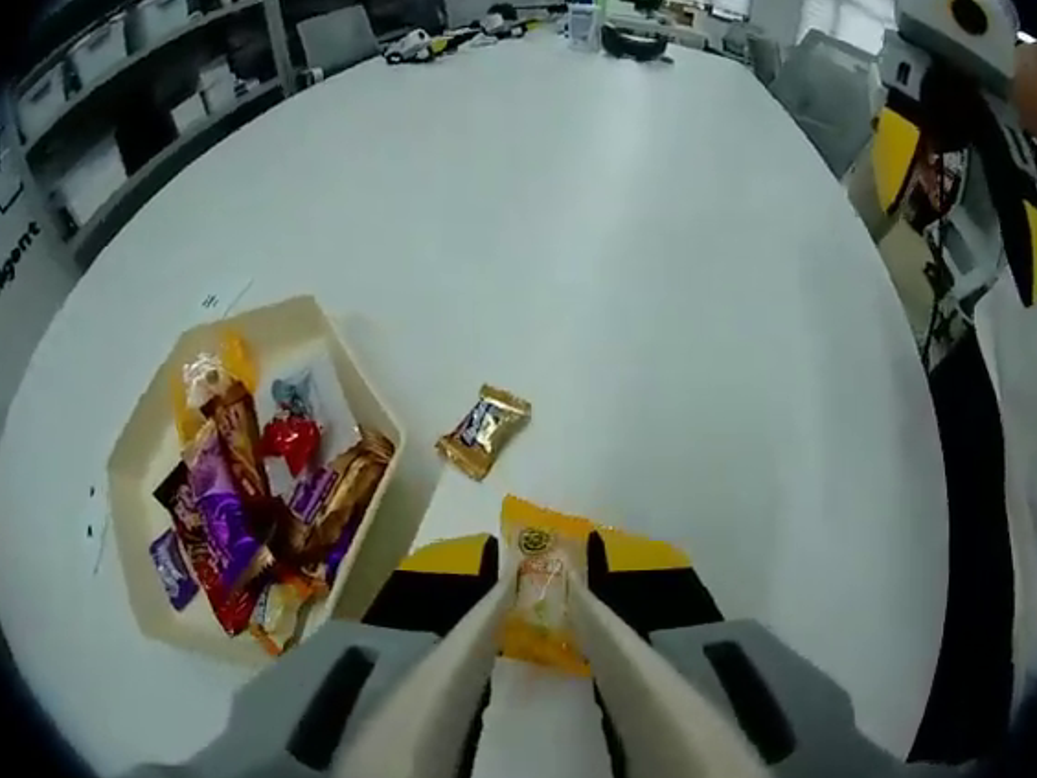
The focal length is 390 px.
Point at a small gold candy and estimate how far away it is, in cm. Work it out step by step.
Pixel: (484, 429)
Endpoints: (456, 465), (510, 393)
Apparent size = sqrt((510 - 456)^2 + (465 - 393)^2) = 90 px
Actual size ≈ 4.4 cm
Depth = focal length * actual size / apparent size = 390 * 4.4 / 90 = 19.1 cm
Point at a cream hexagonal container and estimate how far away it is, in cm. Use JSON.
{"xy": [320, 350], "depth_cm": 18.9}
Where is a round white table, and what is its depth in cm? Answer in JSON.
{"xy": [642, 291], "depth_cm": 24.0}
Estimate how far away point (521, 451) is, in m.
0.179
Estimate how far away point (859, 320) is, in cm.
23.6
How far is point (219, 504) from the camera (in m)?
0.120
